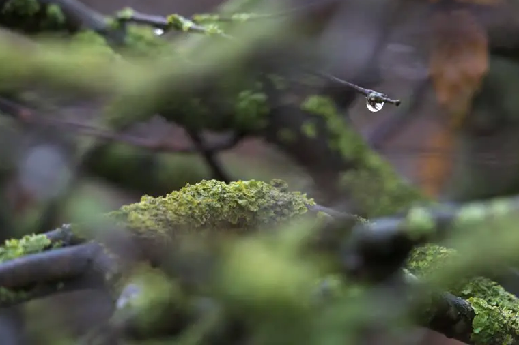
Out of the thin dark branch at pixel (93, 131) and the bare twig at pixel (365, 91), which is closer in? -> The bare twig
What's the camera depth reading for the spot at pixel (286, 46)? -> 40cm
Judge whether the spot at pixel (255, 41) lies more than 30cm away from the camera. -> Yes
Camera-to-spot at pixel (56, 159) range? -> 47cm
Compute the depth of the spot at pixel (74, 86) in camera coordinates. -> 42cm
